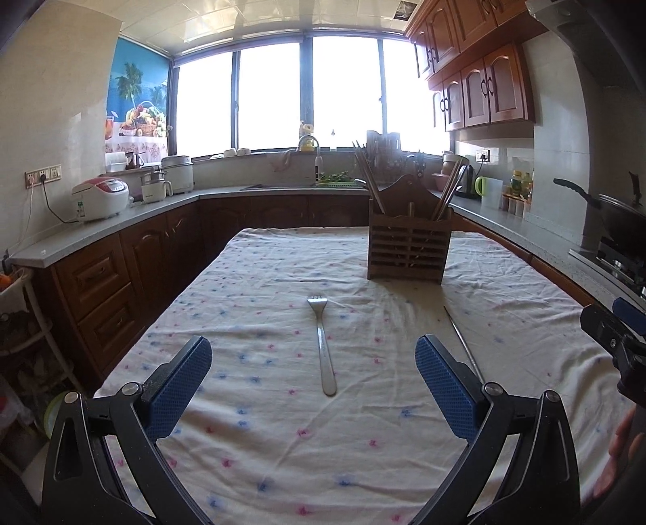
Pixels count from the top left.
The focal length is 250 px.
Depth order question: does the tropical fruit poster at 139,105 come after the spot at pixel 380,257 going away from the camera? Write 1 for yes and 0 for no. 1
Please report the distance between the lens and the spot at pixel 282,403. Report lengths in centimeters. Answer in a sentence. The spot at pixel 282,403 appears at a camera distance of 19.8 centimeters.
Which sits in front relative to the camera, the spot at pixel 370,54 or the spot at pixel 255,410? Answer in a sentence. Weighing the spot at pixel 370,54 against the spot at pixel 255,410 for camera distance, the nearer is the spot at pixel 255,410.
Is it the case that the spot at pixel 168,183 lies farther from the camera than the spot at pixel 219,165? Write 1 for yes and 0 for no. 0
Straight-line distance, the tropical fruit poster at 139,105 to the spot at pixel 134,226, in centimeters? Answer in a sentence. The vector from the tropical fruit poster at 139,105 to the spot at pixel 134,226 has a length of 139.2 centimeters.
In three-dimensional space, how far apart are the spot at pixel 168,183 and the spot at pixel 380,257, in centimeters? Answer in a sentence. A straight line from the spot at pixel 168,183 to the spot at pixel 380,257 would be 150.8 centimeters long.
Checking: how far is the spot at pixel 134,226 from my camera right now, in centimeters? Answer in a sentence. As far as I can tell, the spot at pixel 134,226 is 89.6 centimeters from the camera.
So how far is the spot at pixel 219,165 from the spot at pixel 255,410, in centimeters? Answer in a sentence. The spot at pixel 255,410 lies at a distance from the spot at pixel 219,165 of about 211.2 centimeters.
